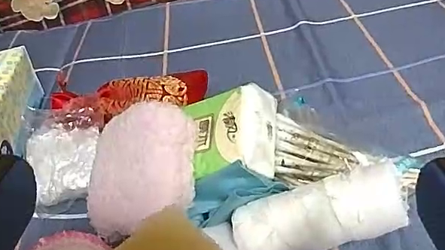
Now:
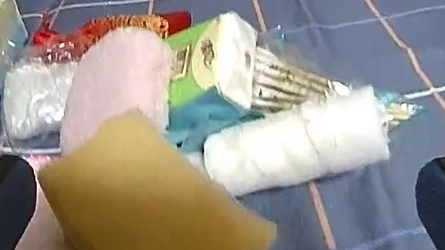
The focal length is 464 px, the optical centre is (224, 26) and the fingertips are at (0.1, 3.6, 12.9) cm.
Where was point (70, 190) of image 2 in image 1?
out of view
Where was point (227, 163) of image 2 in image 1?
[256, 237]
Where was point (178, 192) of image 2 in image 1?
out of view
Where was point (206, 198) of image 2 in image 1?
out of view
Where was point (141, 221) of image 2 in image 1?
out of view
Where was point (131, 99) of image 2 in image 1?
[158, 177]
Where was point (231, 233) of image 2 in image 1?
out of view
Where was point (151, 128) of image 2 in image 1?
[185, 219]
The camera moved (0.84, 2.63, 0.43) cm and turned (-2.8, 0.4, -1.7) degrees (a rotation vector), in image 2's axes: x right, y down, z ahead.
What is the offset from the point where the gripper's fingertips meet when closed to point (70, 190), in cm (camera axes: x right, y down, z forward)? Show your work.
In image 1: out of view, so can't triangulate
Depth ≈ 13.0 cm
Right of the camera ≈ -4.7 cm
Down from the camera ≈ 5.0 cm
Offset = (right, down, depth) − fingertips = (-4.7, 5.0, 13.0) − (0.1, 3.6, 12.9) = (-4.8, 1.4, 0.1) cm
Between the fingers? maybe
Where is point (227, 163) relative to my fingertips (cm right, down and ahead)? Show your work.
In image 1: (256, 237)
Lens distortion: too large to triangulate
Depth ≈ 19.6 cm
Right of the camera ≈ 0.1 cm
Down from the camera ≈ 6.0 cm
Offset = (right, down, depth) − fingertips = (0.1, 6.0, 19.6) − (0.1, 3.6, 12.9) = (0.0, 2.4, 6.7) cm
Between the fingers? no
